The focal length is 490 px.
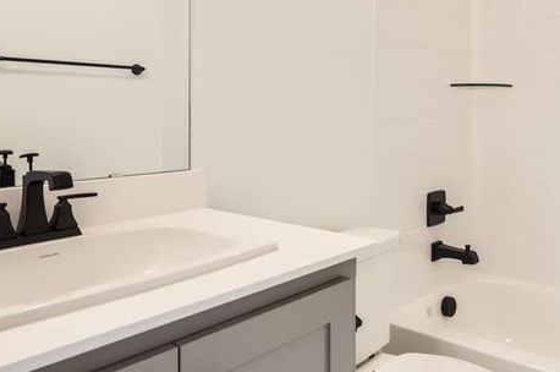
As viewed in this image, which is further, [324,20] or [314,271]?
[324,20]

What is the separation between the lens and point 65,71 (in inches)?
47.8

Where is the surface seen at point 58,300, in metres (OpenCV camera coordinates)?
(-0.29, 0.15, 0.79)

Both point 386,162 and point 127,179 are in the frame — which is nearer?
point 127,179

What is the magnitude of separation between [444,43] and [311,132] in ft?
3.03

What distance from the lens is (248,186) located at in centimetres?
153

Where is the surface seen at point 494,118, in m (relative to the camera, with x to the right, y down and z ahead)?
(1.05, -0.33, 2.24)

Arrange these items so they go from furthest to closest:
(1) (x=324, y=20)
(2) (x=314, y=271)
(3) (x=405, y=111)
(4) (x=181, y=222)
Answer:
(3) (x=405, y=111) → (1) (x=324, y=20) → (4) (x=181, y=222) → (2) (x=314, y=271)

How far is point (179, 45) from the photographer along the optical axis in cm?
140

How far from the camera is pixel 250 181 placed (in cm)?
153

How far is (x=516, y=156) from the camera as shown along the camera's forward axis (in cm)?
218

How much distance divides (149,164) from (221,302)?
2.06ft

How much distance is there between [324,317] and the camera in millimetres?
1011

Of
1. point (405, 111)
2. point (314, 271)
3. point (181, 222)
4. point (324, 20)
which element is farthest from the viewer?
point (405, 111)

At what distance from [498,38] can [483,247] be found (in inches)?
41.0

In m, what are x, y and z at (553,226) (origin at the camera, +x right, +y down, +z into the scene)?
(1.24, 0.20, 2.08)

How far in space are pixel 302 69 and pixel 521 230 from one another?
136 cm

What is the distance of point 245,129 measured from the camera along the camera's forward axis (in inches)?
59.4

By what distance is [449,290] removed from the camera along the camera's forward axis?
2181mm

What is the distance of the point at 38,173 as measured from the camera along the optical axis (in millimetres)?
1112

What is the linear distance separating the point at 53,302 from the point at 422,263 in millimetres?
1665

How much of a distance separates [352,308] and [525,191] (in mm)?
1491

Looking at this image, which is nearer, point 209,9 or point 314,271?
point 314,271
